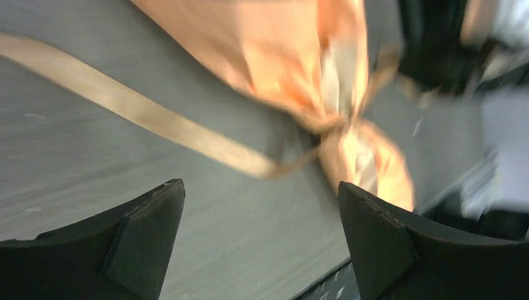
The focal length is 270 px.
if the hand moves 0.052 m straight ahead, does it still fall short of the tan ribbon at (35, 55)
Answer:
yes
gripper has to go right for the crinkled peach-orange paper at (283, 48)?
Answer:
yes
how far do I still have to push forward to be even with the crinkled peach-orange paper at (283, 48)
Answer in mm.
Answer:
115 mm
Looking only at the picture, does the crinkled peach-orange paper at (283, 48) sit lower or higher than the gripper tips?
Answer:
higher
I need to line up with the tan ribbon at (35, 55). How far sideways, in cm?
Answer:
left by 17.5 cm
